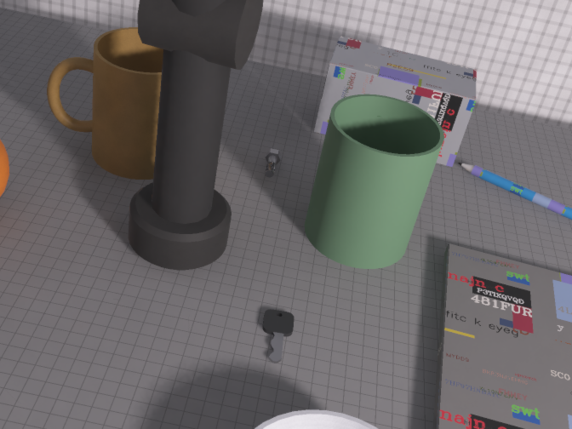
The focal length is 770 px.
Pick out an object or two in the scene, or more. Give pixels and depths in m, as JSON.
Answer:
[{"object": "pen", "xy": [529, 195], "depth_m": 0.727}, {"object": "key", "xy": [277, 330], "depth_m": 0.540}, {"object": "mug", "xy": [117, 102], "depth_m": 0.613}]

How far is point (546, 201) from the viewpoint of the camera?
72.2 centimetres

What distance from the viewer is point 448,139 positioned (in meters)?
0.740

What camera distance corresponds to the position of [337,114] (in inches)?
23.65

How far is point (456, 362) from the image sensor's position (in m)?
0.534

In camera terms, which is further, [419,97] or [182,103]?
[419,97]

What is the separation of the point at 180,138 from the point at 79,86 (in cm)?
28.3

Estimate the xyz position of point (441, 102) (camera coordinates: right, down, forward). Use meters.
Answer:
(0.144, -0.104, 0.719)

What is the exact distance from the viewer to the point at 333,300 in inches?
22.78

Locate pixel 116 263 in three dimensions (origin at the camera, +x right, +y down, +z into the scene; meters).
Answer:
(-0.125, 0.036, 0.571)

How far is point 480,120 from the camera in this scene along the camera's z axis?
84.4cm

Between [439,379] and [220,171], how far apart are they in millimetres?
275

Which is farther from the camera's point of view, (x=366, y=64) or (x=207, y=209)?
(x=366, y=64)

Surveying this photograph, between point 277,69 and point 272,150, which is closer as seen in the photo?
point 272,150

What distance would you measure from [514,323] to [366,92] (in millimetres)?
266

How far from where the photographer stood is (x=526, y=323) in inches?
22.77

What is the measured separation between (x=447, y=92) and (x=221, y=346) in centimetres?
33.7

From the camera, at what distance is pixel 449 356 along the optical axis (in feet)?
1.764
